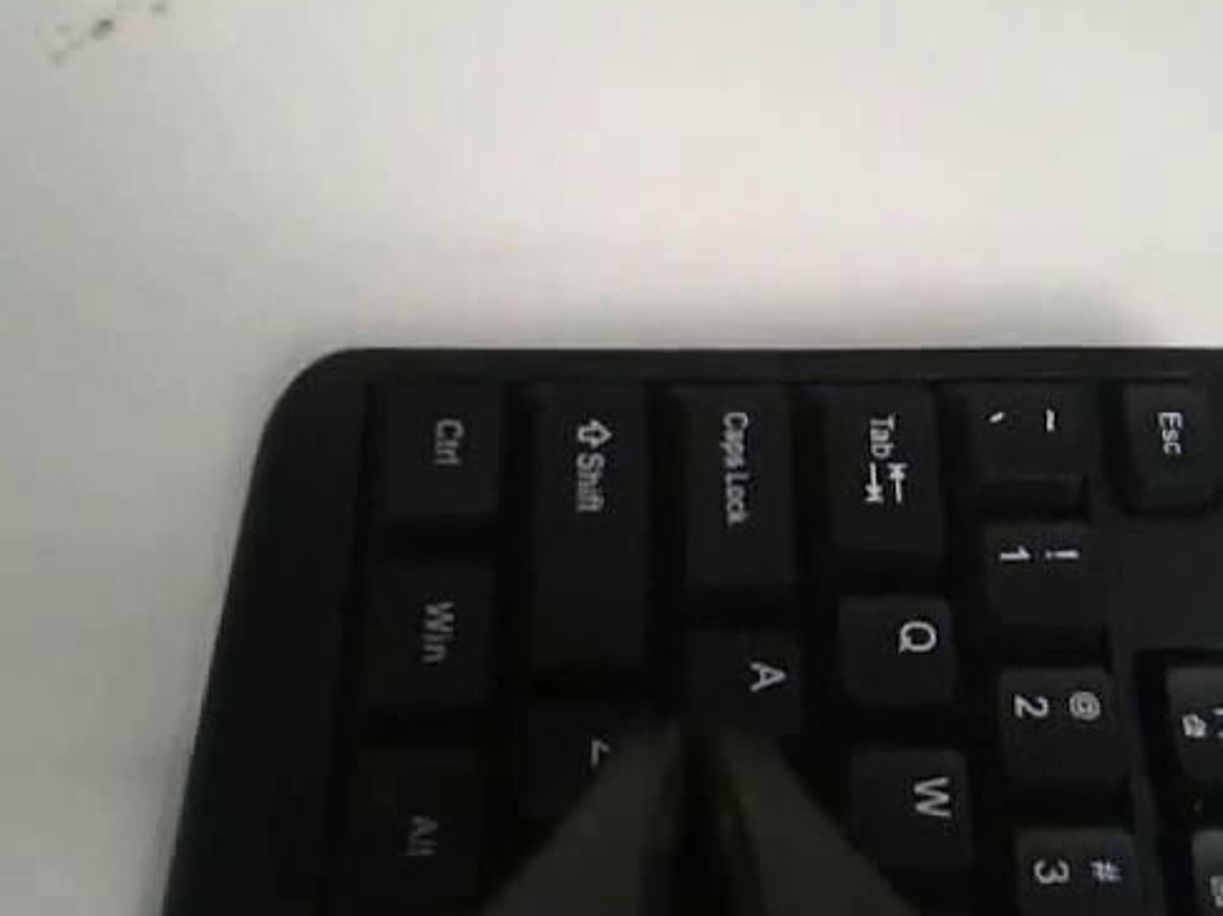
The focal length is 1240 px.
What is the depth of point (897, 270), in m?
0.193
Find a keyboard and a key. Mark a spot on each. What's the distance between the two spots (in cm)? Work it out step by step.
Keyboard: at (1012, 587), depth: about 15.5 cm
Key: at (592, 517), depth: about 15.7 cm
Gap in the image plane: about 5.3 cm
Depth gap = 15.7 - 15.5 = 0.2 cm
Distance = sqrt(gap in the image plane^2 + depth gap^2) = sqrt(5.3^2 + 0.2^2) = 5.3 cm
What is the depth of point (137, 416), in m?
0.179
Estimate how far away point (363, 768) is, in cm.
14.6
